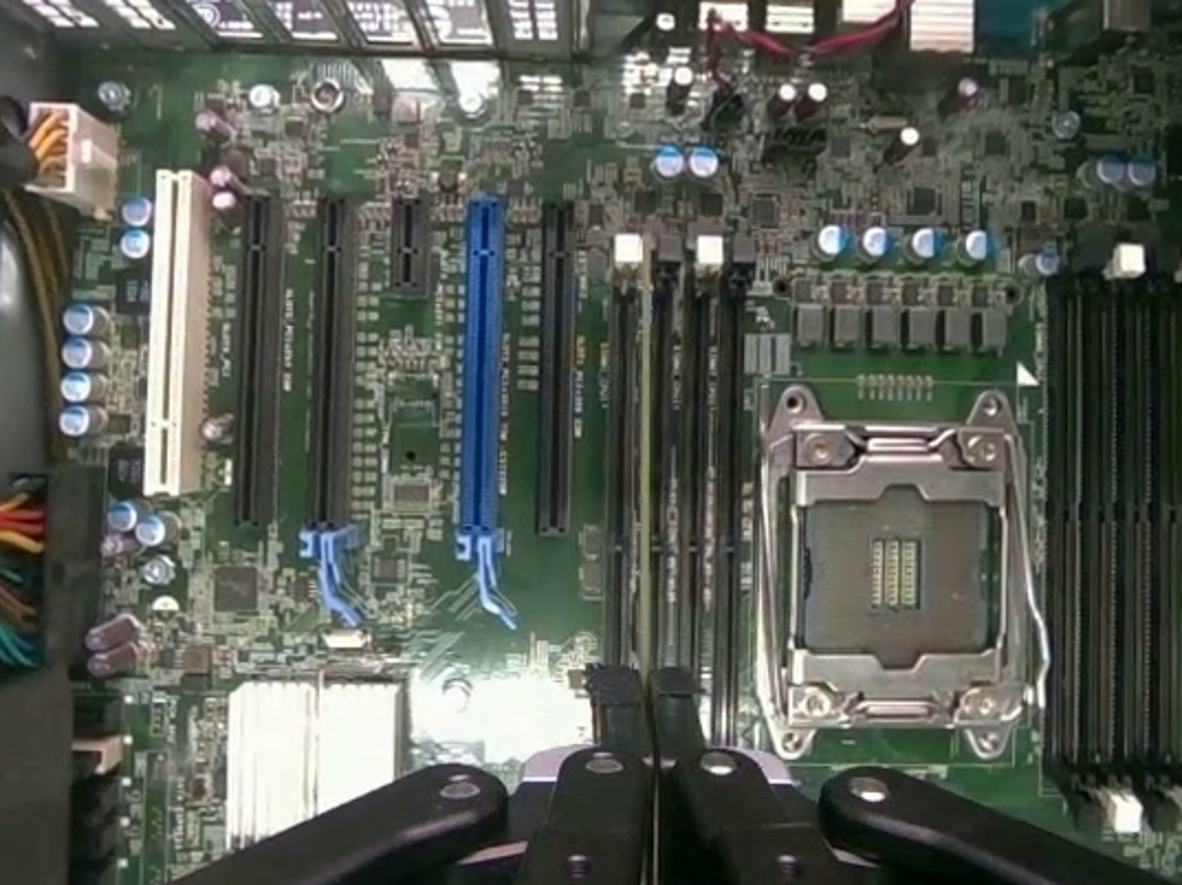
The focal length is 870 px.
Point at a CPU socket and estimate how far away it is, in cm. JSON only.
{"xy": [894, 571], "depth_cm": 24.2}
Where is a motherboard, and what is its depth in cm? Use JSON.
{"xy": [487, 384], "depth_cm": 24.0}
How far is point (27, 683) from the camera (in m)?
0.199
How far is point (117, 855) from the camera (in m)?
0.236
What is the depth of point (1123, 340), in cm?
24.5
